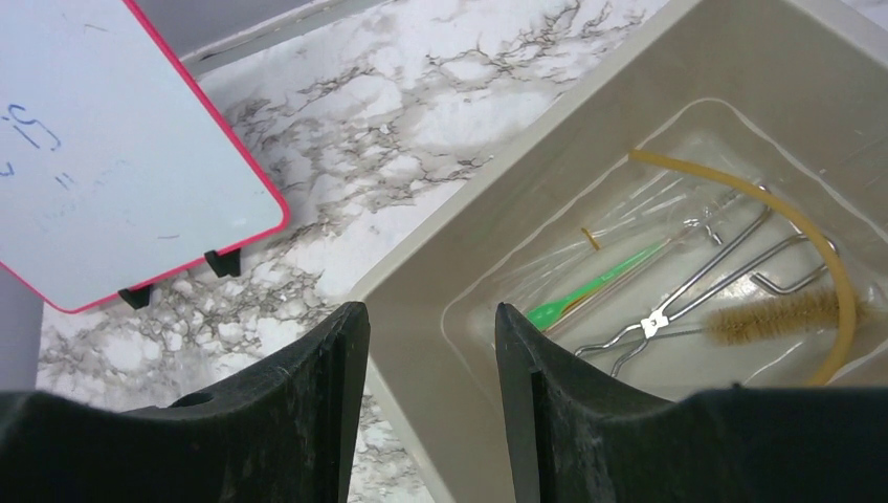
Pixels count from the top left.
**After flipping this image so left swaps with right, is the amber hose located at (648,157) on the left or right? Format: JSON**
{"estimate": "left"}

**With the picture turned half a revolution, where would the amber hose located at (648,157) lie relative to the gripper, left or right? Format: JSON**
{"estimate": "left"}

